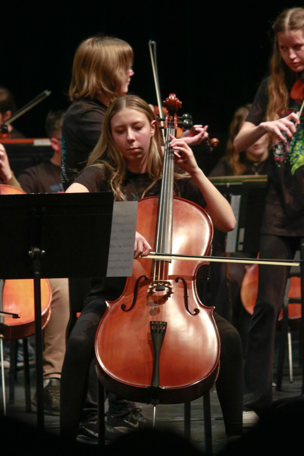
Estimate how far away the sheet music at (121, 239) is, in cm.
1096.0
